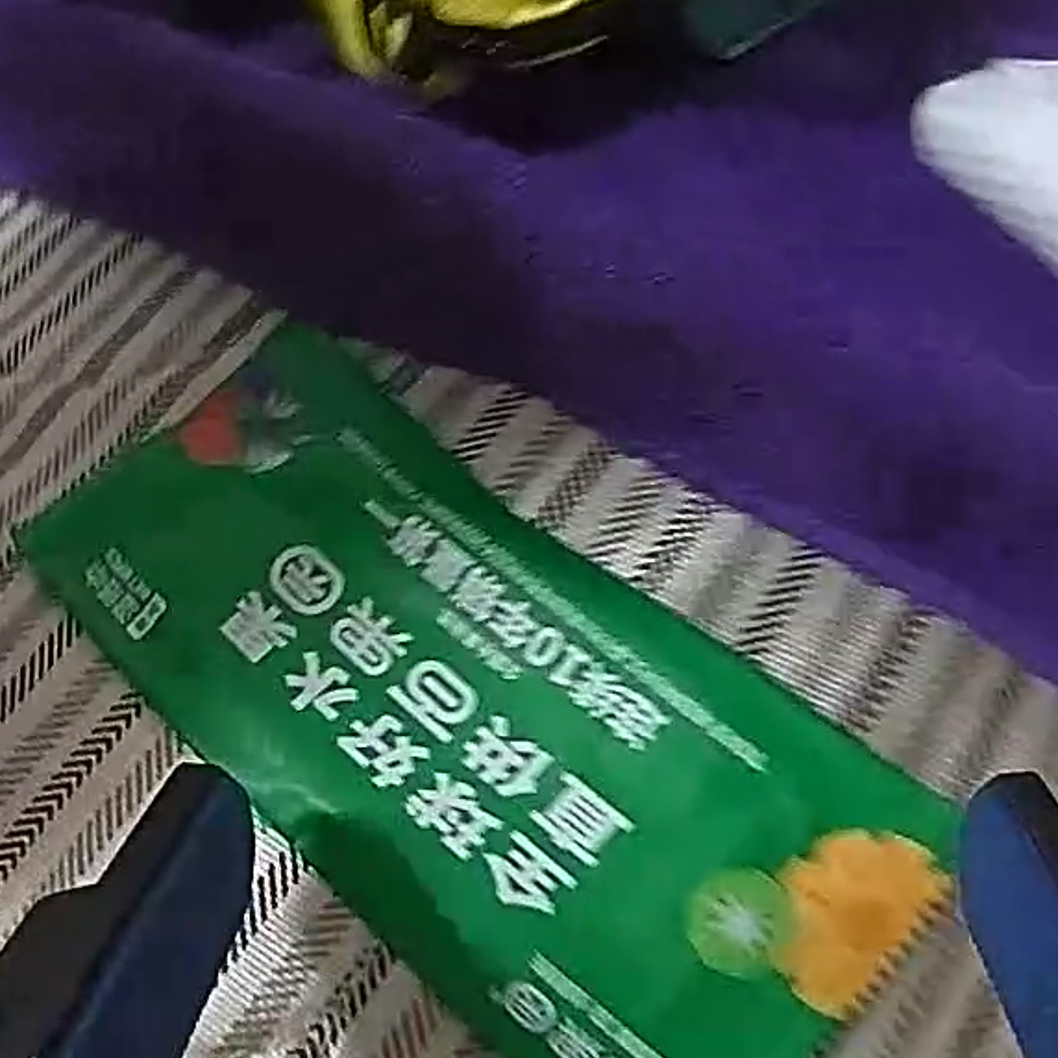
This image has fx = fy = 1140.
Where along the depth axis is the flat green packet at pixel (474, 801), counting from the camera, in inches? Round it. 5 in
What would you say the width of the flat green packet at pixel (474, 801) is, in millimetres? 53 mm
